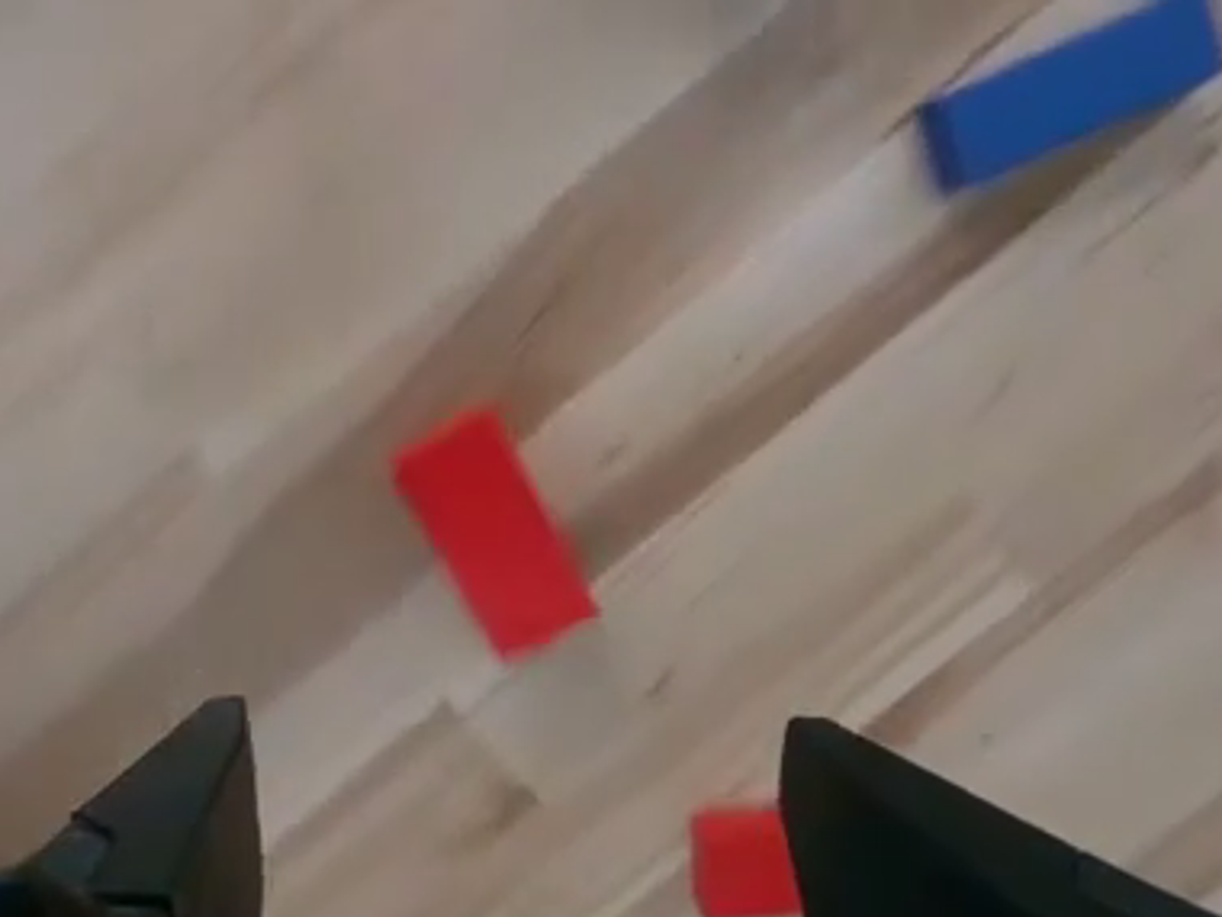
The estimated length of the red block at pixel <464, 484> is 6.0 centimeters.
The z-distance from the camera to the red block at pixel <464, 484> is 26.5 centimeters.
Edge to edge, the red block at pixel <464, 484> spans 2.8 centimeters.
